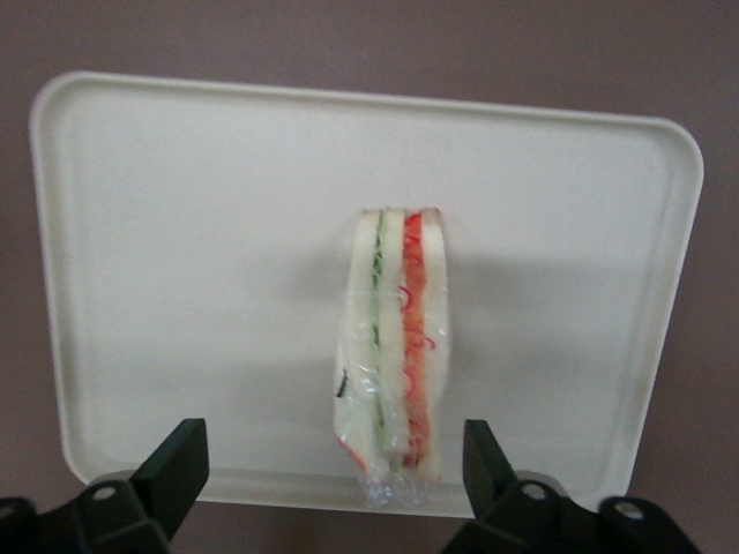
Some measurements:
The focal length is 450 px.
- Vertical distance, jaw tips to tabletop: 12.3 cm
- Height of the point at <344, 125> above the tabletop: 0.0 cm
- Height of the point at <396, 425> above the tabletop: 6.0 cm
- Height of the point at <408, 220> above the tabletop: 1.8 cm
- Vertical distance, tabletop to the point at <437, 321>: 4.6 cm
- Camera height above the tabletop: 26.9 cm
